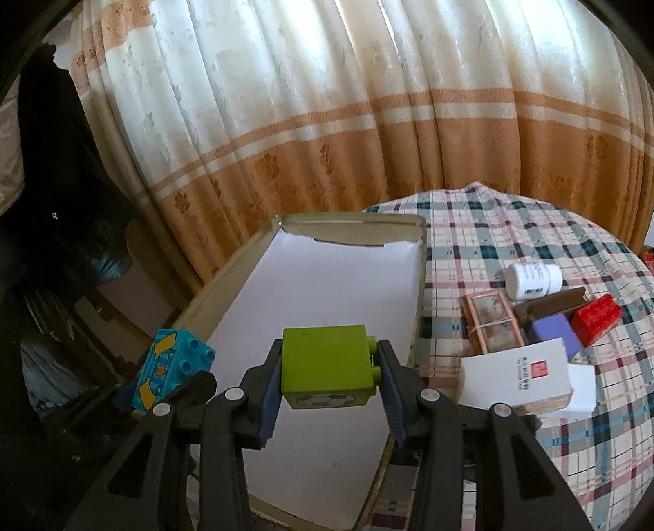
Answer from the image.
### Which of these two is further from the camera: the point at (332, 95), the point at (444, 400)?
the point at (332, 95)

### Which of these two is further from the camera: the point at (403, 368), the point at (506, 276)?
the point at (506, 276)

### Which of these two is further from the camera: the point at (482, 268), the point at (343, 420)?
the point at (482, 268)

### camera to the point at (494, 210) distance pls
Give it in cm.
29.4 cm

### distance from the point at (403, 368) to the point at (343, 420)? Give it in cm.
8.6 cm

